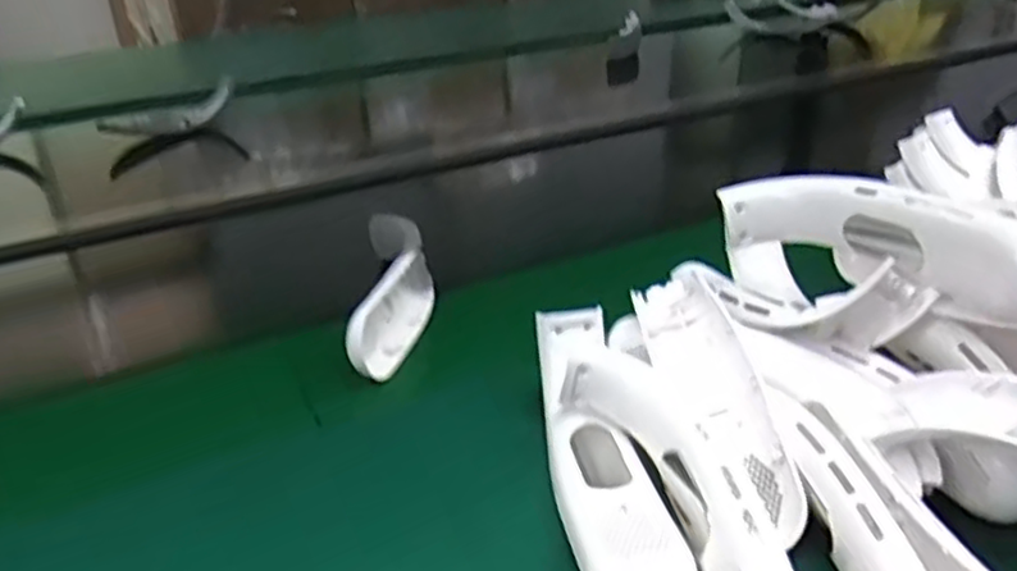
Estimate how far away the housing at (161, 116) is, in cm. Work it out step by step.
Endpoints: (97, 129), (234, 82)
Physical span ≈ 18.8 cm
Apparent span = √((234 − 97)² + (129 − 82)²) = 145 px
Focal length ≈ 840 px
Depth = focal length × physical span / apparent span = 840 × 18.8 / 145 = 108.9 cm
